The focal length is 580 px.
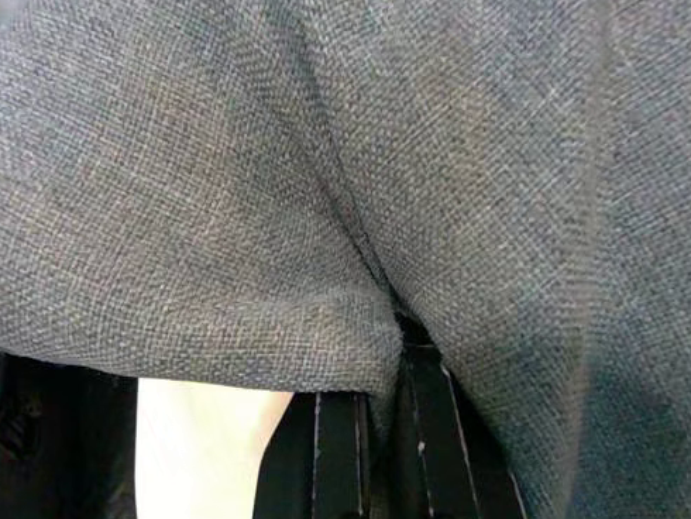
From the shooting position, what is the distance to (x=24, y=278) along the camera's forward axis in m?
0.070

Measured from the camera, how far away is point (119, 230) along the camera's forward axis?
73mm

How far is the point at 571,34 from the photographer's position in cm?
7.1

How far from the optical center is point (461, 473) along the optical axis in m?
0.066

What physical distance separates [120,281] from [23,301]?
0.012 meters

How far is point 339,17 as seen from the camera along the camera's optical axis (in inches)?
2.96

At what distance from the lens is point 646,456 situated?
8.0 cm

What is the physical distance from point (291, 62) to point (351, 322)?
0.116 ft

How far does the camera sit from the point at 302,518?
0.064 metres

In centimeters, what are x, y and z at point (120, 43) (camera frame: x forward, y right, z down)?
(7.6, -3.0, -2.9)

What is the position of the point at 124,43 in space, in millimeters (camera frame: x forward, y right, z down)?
(77, -29, -29)

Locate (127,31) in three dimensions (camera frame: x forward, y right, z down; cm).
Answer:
(7.7, -2.9, -3.0)

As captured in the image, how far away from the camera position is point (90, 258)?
0.234 ft

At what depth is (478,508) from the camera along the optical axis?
65 millimetres

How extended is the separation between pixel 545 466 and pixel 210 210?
5.7 cm

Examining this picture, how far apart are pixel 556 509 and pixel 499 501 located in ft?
0.065

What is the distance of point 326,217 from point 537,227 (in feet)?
0.096

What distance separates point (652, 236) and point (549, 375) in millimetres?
22
